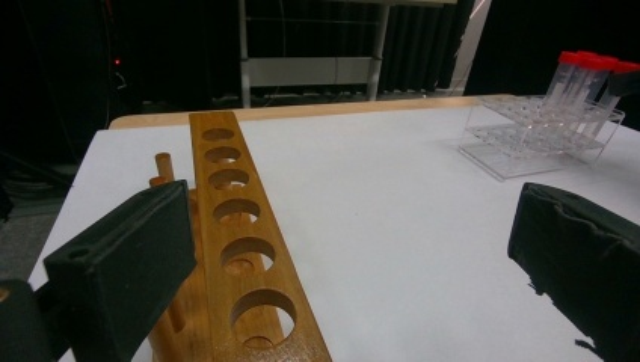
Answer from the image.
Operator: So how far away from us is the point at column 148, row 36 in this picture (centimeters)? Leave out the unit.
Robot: 167.4
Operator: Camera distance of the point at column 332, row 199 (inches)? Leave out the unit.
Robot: 12.6
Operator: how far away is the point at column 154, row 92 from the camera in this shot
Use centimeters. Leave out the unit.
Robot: 186.5
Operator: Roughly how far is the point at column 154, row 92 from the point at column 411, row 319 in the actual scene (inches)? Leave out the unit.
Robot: 79.7
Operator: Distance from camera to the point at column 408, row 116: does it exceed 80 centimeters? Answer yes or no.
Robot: No.
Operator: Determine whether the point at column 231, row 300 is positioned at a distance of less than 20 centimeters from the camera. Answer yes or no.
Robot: Yes.
